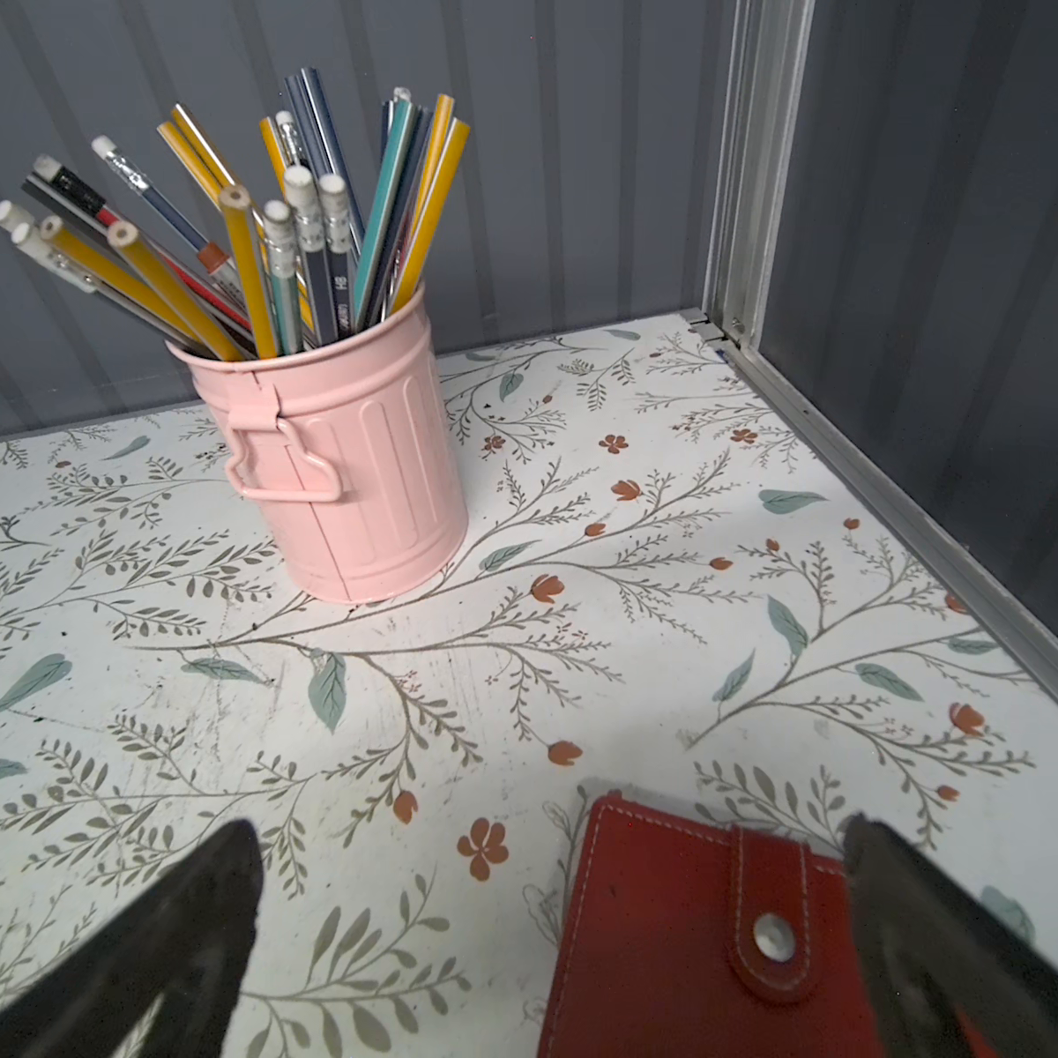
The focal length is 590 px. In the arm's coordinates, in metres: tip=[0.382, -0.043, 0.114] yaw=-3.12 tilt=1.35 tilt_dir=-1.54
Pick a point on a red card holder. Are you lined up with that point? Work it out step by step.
Red card holder: at (672, 982)
Where the gripper would land, going straight down: (564, 1007)
Gap right in the picture ≈ 0.026 m
Gap up in the picture ≈ 0.003 m
Picture right, in the arm's axes = (cos(yaw), sin(yaw)) = (cos(-3.12), sin(-3.12)) = (-1.000, -0.022)
Picture up, in the arm's axes = (-sin(yaw), cos(yaw)) = (0.022, -1.000)
Move = gap right · picture right + gap up · picture up = 0.026 · (-1.000, -0.022) + 0.003 · (0.022, -1.000) = (-0.026, -0.004) m
Target = tip + move = (0.382, -0.043) + (-0.026, -0.004) = (0.356, -0.047) m
Length of the move = √((-0.026)² + (-0.004)²) = 0.026 m
Lined up (within 0.02 m)? 0.026 ≥ 0.02, so no
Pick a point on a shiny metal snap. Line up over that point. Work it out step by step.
Shiny metal snap: at (772, 935)
Where the gripper would land, going straight down: (564, 1007)
Gap right in the picture ≈ 0.053 m
Gap up in the picture ≈ 0.011 m
Picture right, in the arm's axes = (cos(yaw), sin(yaw)) = (cos(-3.12), sin(-3.12)) = (-1.000, -0.022)
Picture up, in the arm's axes = (-sin(yaw), cos(yaw)) = (0.022, -1.000)
Move = gap right · picture right + gap up · picture up = 0.053 · (-1.000, -0.022) + 0.011 · (0.022, -1.000) = (-0.053, -0.012) m
Target = tip + move = (0.382, -0.043) + (-0.053, -0.012) = (0.329, -0.055) m
Length of the move = √((-0.053)² + (-0.012)²) = 0.054 m
Lined up to begin with (within 0.02 m)? 0.054 ≥ 0.02, so no
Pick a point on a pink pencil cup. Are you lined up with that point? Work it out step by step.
Pink pencil cup: at (331, 420)
Where the gripper would land, going straight down: (564, 1007)
Gap right in the picture ≈ -0.078 m
Gap up in the picture ≈ 0.142 m
Picture right, in the arm's axes = (cos(yaw), sin(yaw)) = (cos(-3.12), sin(-3.12)) = (-1.000, -0.022)
Picture up, in the arm's axes = (-sin(yaw), cos(yaw)) = (0.022, -1.000)
Move = gap right · picture right + gap up · picture up = -0.078 · (-1.000, -0.022) + 0.142 · (0.022, -1.000) = (0.081, -0.140) m
Target = tip + move = (0.382, -0.043) + (0.081, -0.140) = (0.463, -0.183) m
Length of the move = √(0.081² + (-0.140)²) = 0.162 m
Lined up (within 0.02 m)? 0.162 ≥ 0.02, so no
